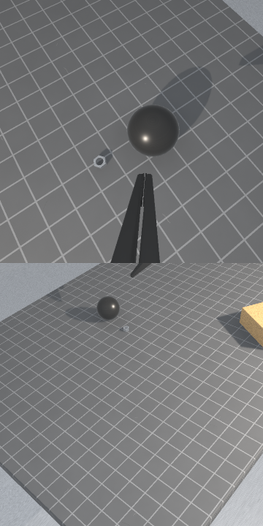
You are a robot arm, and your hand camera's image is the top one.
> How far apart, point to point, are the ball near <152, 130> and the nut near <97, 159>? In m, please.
0.084 metres.
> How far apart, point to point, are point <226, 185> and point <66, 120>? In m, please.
0.207 metres.
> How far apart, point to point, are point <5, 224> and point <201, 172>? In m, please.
0.217 metres.
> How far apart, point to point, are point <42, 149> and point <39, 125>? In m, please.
0.031 metres.
